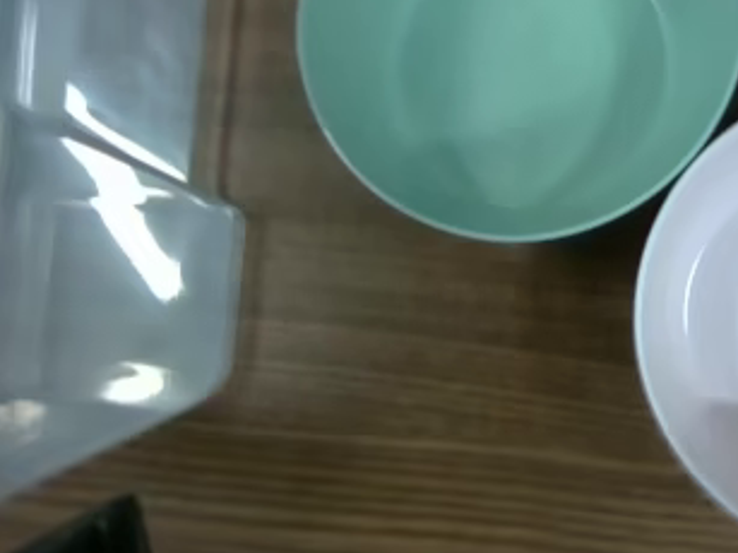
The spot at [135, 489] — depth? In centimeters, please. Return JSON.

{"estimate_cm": 27.7}

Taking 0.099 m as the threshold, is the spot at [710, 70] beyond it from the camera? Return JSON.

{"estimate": true}

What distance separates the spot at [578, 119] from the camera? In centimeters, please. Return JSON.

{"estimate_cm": 23.6}

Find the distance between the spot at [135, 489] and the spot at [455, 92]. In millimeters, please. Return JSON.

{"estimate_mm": 168}

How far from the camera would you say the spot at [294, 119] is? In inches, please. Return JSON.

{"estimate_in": 10.4}

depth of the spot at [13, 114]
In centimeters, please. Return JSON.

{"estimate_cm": 15.4}

